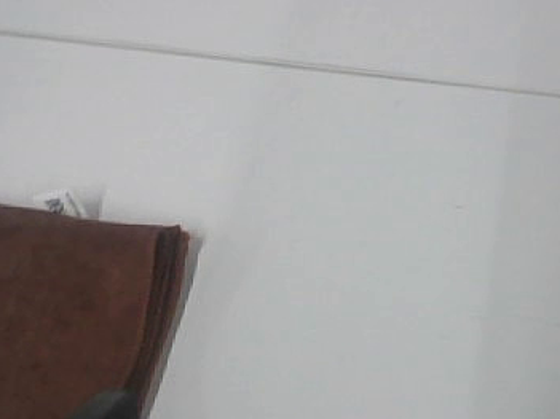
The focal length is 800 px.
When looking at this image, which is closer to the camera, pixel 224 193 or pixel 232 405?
pixel 232 405

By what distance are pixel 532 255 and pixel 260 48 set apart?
22.8 cm

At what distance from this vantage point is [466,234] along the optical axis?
0.459 metres

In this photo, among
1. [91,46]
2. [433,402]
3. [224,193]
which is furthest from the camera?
[91,46]

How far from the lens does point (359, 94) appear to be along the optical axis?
515 mm

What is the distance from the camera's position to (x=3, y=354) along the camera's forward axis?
45.0cm

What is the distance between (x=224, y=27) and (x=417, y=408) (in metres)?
0.289

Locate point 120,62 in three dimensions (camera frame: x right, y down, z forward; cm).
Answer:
(-10.5, -9.8, 55.5)

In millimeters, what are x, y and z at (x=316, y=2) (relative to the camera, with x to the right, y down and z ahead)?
(26, -142, 554)

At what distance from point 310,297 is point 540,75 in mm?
207

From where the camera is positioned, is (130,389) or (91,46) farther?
(91,46)

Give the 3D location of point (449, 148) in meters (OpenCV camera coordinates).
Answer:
(0.104, -0.038, 0.487)

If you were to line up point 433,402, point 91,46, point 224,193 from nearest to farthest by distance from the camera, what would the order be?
point 433,402 < point 224,193 < point 91,46

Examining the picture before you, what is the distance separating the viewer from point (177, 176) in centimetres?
50.6

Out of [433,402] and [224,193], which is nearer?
[433,402]

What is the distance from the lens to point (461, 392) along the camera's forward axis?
1.366ft

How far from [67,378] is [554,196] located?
292mm

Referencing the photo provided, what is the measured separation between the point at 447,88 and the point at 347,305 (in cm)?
16.0

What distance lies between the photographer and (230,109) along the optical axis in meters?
0.524

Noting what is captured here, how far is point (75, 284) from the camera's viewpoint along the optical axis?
1.517 ft

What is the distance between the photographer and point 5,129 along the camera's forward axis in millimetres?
542

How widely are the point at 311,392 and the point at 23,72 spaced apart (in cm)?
29.7

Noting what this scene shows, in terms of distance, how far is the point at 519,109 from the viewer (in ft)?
1.614
